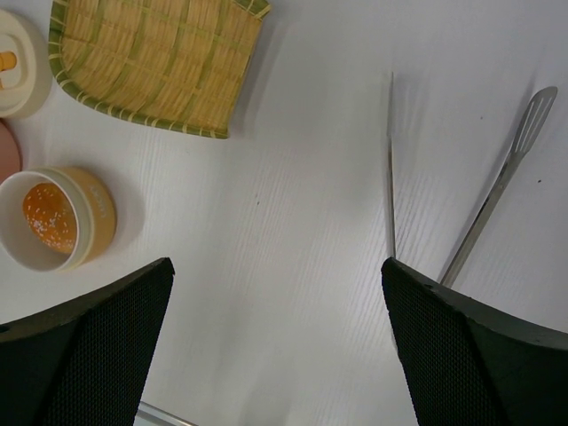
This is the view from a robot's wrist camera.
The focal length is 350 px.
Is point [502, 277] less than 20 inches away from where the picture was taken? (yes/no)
yes
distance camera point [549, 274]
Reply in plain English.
The camera is 12.5 inches from point [549, 274].
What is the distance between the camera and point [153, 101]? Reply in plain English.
Looks like 13.7 inches.
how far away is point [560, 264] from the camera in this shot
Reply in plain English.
That's 12.4 inches.
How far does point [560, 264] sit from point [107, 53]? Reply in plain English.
Roughly 19.2 inches in a straight line.
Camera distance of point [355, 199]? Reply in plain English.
Looks like 13.5 inches.
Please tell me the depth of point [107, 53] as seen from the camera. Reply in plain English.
Point [107, 53] sits about 14.2 inches away.
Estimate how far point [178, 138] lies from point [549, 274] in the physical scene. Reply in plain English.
~15.2 inches
